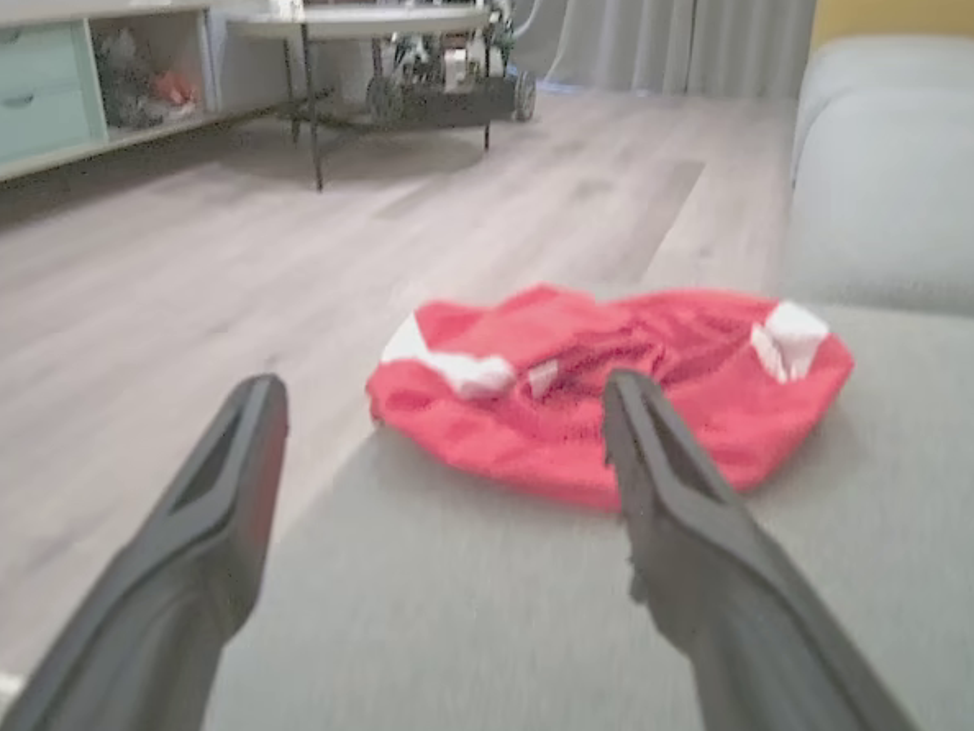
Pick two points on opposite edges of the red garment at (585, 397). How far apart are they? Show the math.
Real size ≈ 22.8 cm
Endpoints: (367, 391), (828, 405)
Size in pixels = √((828 - 367)² + (405 - 391)²) = 461 px
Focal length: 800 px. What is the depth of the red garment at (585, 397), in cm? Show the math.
Distance from the camera = focal length · real size / size in pixels = 800 · 22.8 / 461 = 39.6 cm
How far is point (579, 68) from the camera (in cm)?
405.0
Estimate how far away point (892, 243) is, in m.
0.772
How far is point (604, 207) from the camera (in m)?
2.132
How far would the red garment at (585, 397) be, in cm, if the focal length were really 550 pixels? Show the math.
Distance from the camera = focal length · real size / size in pixels = 550 · 22.8 / 461 = 27.2 cm
